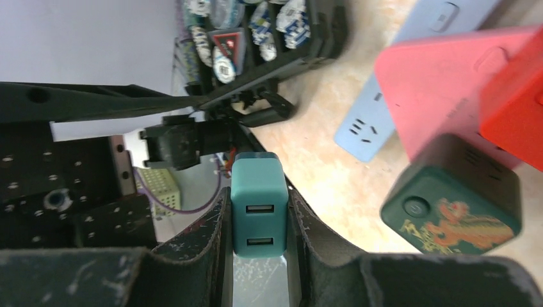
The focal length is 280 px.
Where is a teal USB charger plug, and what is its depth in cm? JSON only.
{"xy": [259, 192], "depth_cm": 12.1}
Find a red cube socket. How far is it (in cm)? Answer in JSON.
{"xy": [511, 94], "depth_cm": 11.8}
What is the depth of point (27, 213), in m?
0.16
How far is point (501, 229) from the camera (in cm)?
14.1
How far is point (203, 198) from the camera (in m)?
0.72
